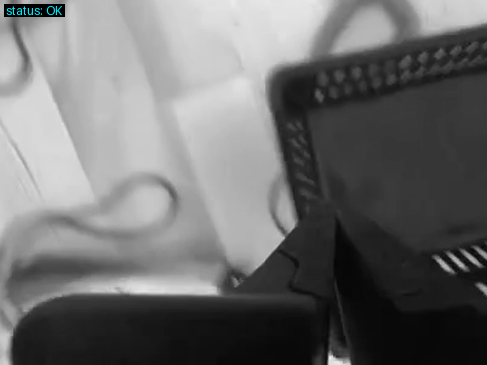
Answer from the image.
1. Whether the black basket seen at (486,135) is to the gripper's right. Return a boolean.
True
